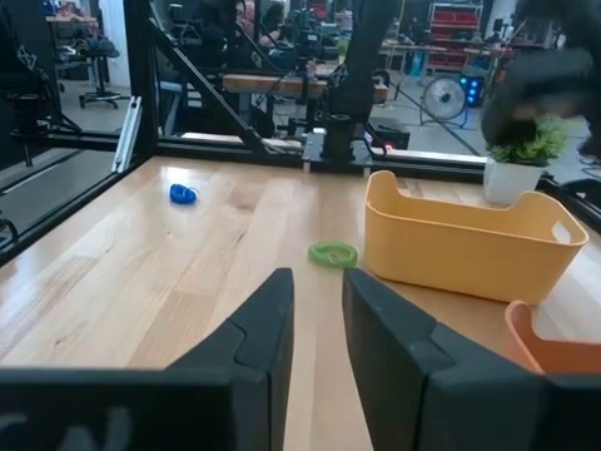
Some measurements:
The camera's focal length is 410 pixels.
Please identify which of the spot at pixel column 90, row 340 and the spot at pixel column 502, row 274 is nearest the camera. spot at pixel column 90, row 340
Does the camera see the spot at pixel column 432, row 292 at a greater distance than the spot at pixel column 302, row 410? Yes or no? Yes.
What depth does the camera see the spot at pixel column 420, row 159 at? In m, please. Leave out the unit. 0.846
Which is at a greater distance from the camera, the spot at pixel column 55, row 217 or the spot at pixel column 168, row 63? spot at pixel column 168, row 63
